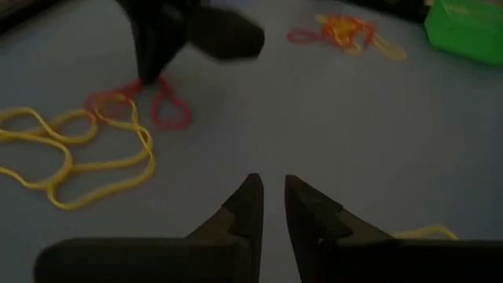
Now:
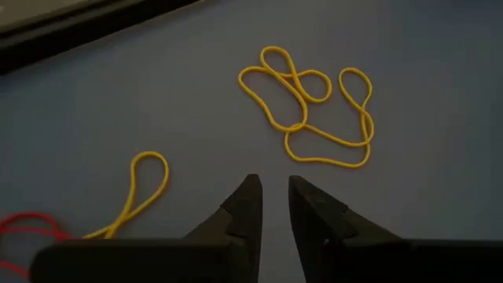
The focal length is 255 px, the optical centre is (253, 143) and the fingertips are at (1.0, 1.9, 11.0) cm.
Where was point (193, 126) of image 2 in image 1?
out of view
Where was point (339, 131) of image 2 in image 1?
[116, 155]
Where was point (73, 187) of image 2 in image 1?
out of view
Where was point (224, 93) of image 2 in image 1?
out of view
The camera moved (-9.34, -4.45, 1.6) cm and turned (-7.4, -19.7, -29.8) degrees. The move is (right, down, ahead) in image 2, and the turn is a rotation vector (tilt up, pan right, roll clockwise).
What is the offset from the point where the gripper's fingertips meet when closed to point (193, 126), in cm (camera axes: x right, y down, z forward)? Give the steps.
In image 1: out of view, so can't triangulate
Depth by eye ≈ 18.7 cm
Right of the camera = (x - centre x) × depth / focal length = (193 - 253) × 18.7 / 255 = -4.4 cm
Down from the camera = (y - centre y) × depth / focal length = (126 - 143) × 18.7 / 255 = -1.2 cm
Offset = (right, down, depth) - fingertips = (-4.4, -1.2, 18.7) - (1.0, 1.9, 11.0) = (-5.4, -3.1, 7.7) cm
Between the fingers? no
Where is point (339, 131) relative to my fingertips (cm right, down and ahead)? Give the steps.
In image 1: (116, 155)
Lens distortion: small
Corrected for the turn = (116, 155) rotated by (7.4, 19.7, 29.8) degrees = (229, 81)
Disparity in x = 229 - 339 = -110 px
Pixels from centre = 229 - 253 = -24 px
Depth = (focal length × move right - pixels from centre × move ahead) / disparity = (255 × (-9.34) - (-24) × 1.6) / (-110) = (-2381.7 - (-38.4)) / (-110) = -2343.3 / (-110) = 21.3 cm
Right of the camera = (x - centre x) × depth / focal length = (339 - 253) × 21.3 / 255 = 7.2 cm
Down from the camera = (y - centre y) × depth / focal length = (131 - 143) × 21.3 / 255 = -1.0 cm
Offset = (right, down, depth) - fingertips = (7.2, -1.0, 21.3) - (1.0, 1.9, 11.0) = (6.2, -2.9, 10.3) cm
Between the fingers? no
